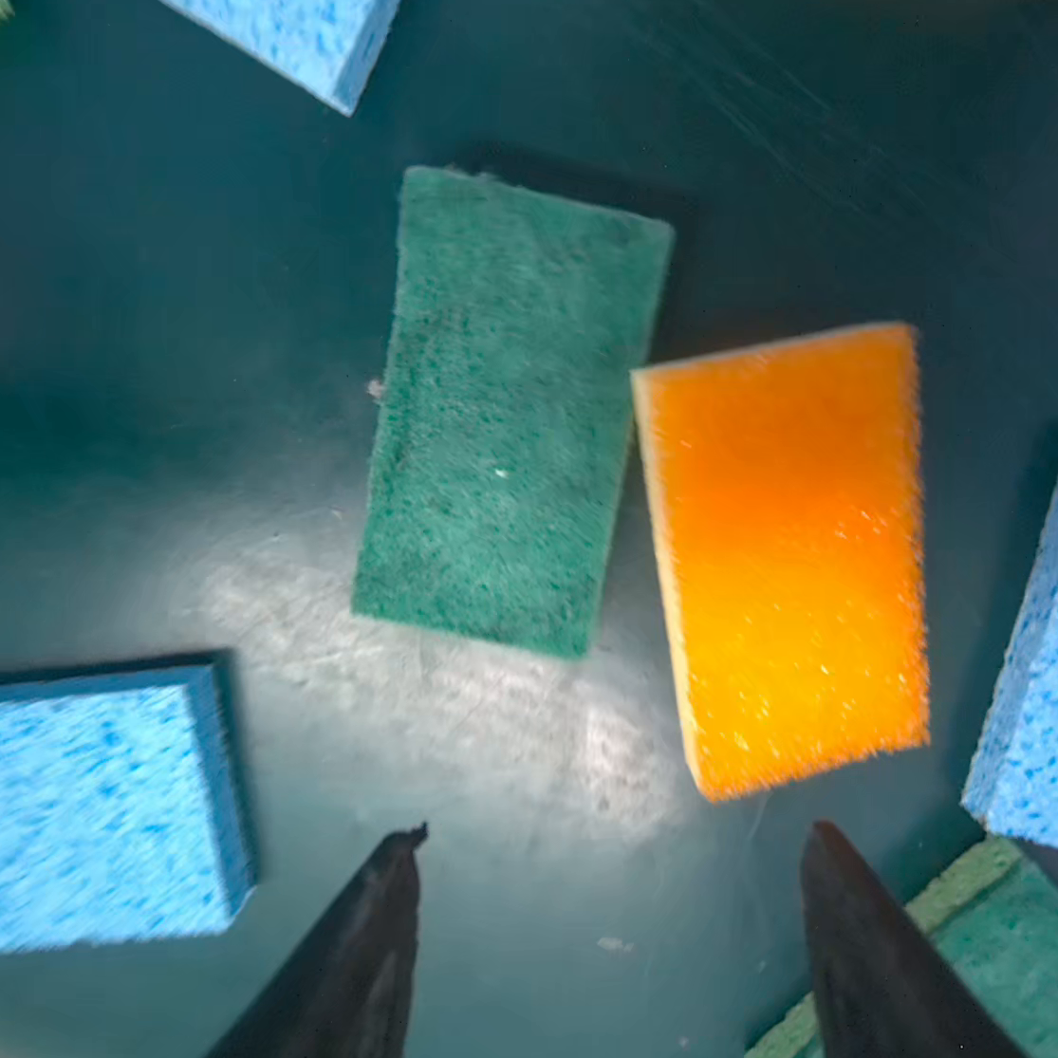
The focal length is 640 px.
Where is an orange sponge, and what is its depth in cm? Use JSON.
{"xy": [786, 555], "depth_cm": 17.5}
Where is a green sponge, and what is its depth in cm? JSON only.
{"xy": [510, 417], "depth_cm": 17.5}
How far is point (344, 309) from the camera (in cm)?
19.0
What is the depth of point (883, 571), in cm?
17.8
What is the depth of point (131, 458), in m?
0.196
